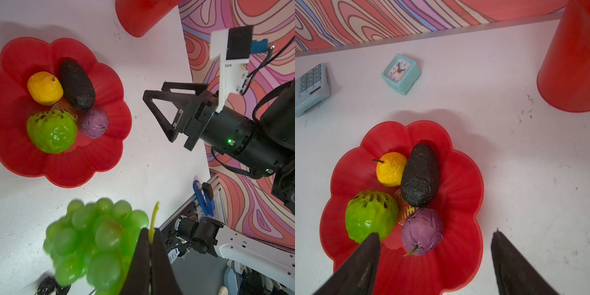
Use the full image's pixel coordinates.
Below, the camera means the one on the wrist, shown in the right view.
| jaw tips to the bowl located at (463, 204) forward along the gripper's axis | 11.2cm |
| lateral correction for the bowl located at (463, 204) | right |
